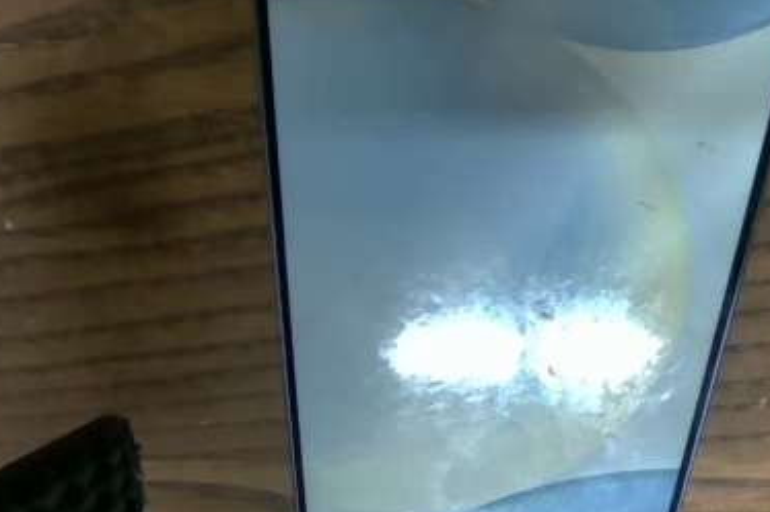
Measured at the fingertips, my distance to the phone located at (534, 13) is 62 mm.
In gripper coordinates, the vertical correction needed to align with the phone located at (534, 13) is 57 mm up.
